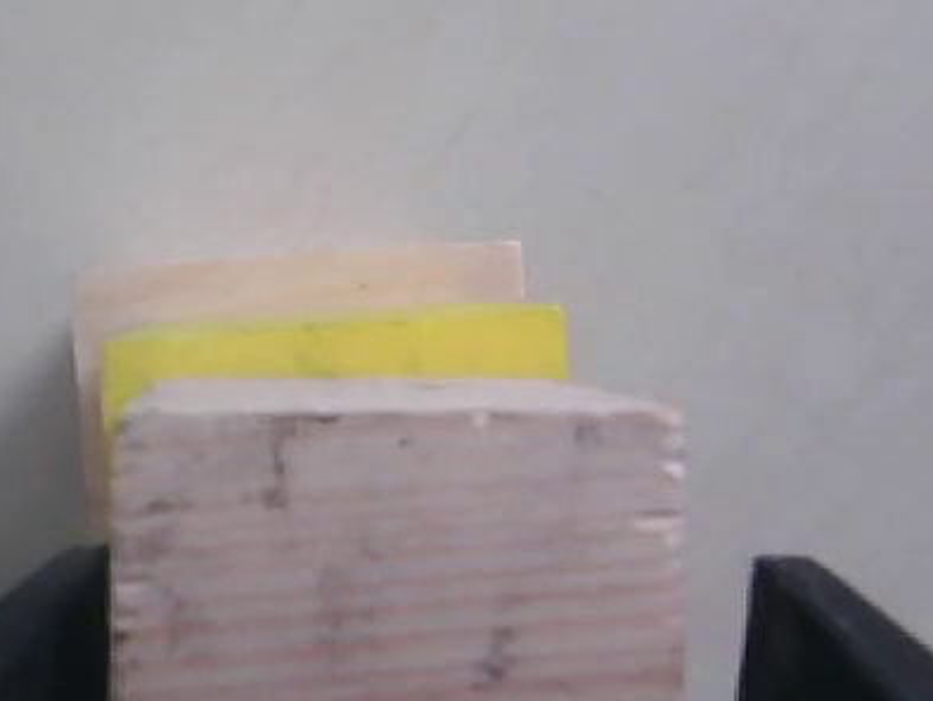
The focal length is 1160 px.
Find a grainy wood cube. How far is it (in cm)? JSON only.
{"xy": [401, 593], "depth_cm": 9.9}
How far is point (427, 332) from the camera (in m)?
0.15
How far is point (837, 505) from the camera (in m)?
0.31
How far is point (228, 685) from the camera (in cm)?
9.7
